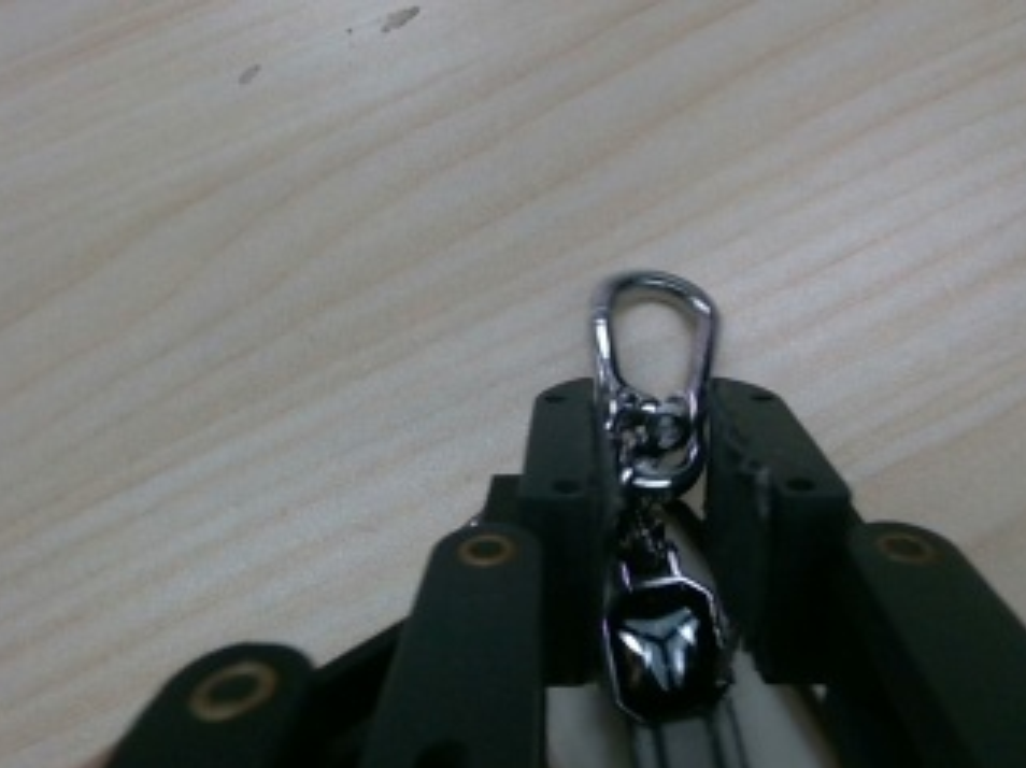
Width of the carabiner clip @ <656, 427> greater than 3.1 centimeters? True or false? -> false
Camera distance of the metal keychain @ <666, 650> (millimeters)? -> 87 millimeters or so.
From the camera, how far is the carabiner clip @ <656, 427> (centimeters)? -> 10.2 centimeters or so.
